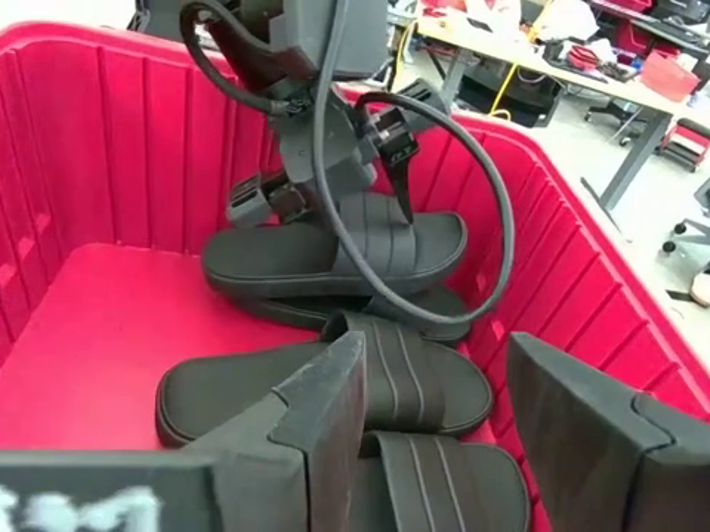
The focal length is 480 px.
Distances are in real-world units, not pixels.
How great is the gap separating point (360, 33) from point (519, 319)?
0.849ft

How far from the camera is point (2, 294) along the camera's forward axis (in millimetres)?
350

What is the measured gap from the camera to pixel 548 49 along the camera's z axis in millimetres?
2213

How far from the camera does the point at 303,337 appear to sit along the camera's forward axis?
1.457ft

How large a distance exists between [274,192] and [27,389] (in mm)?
222

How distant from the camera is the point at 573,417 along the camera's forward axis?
0.072 metres

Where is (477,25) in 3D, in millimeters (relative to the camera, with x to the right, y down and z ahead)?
(566, -1112, 2180)

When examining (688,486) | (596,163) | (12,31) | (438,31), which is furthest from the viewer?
(596,163)

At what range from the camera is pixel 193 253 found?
488 mm

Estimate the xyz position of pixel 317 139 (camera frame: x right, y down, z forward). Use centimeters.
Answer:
(-2.1, -7.1, 27.2)

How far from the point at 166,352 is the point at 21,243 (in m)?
0.131

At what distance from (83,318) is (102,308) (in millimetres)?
17

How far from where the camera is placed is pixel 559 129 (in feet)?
11.568

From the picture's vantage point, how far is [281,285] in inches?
16.21

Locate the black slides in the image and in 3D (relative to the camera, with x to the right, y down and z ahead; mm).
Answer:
(406,380), at (40, 88, 365)

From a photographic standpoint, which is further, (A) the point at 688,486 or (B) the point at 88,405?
(B) the point at 88,405

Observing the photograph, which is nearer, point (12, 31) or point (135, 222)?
point (12, 31)

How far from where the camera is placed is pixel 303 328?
449 millimetres
